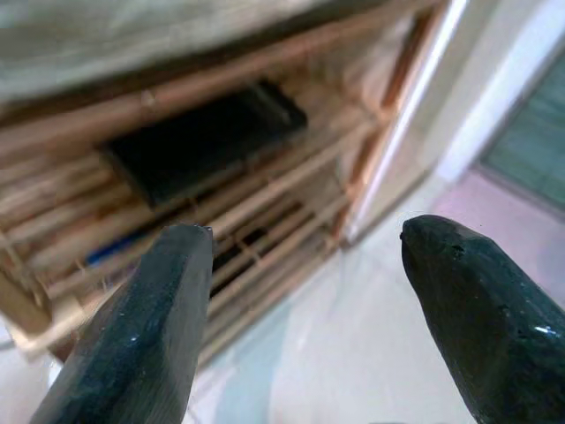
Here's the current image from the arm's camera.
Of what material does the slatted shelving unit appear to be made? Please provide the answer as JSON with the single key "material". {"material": "wood or bamboo"}
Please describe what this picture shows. The picture shows a blurred, tilted view of a brown slatted rack holding a flat black object, beside a pale floor, with two dark gripper fingers in the foreground.
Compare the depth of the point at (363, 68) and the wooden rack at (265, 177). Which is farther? The point at (363, 68)
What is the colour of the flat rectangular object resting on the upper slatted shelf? Black
